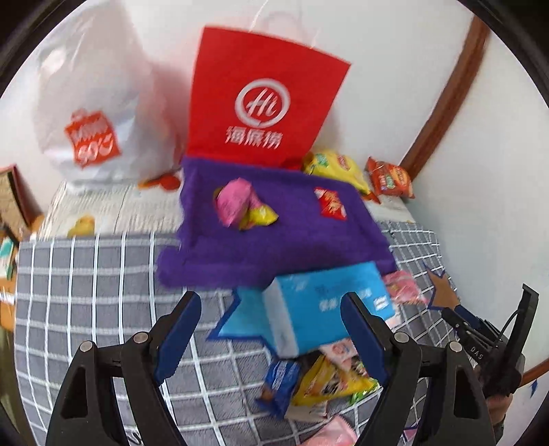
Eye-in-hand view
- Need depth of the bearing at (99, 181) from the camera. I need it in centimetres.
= Not visible
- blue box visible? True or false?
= True
